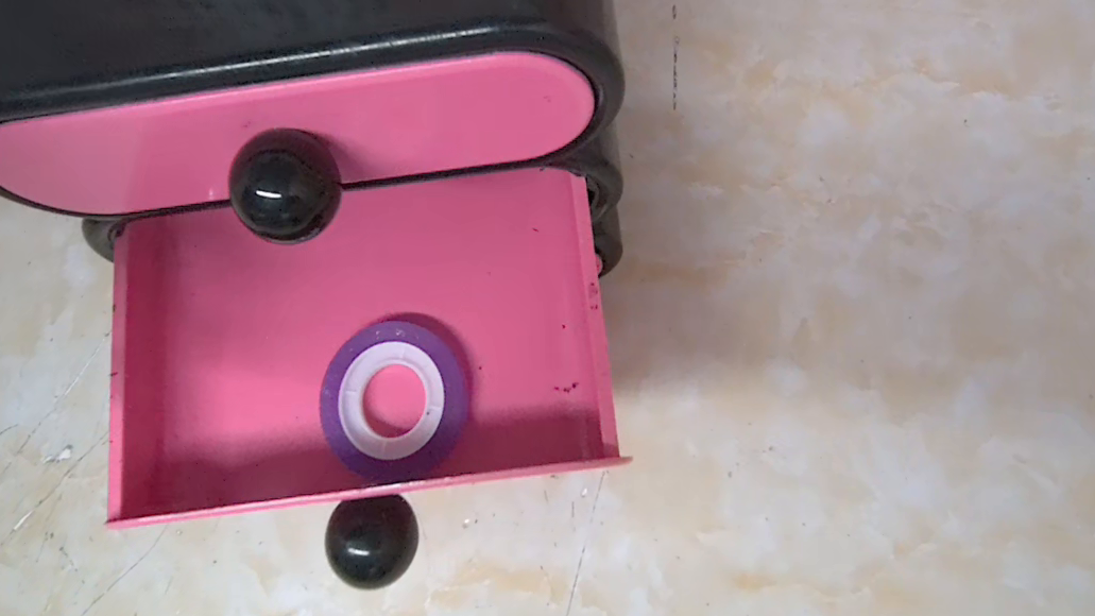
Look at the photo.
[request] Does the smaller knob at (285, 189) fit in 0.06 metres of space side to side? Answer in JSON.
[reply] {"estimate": true}
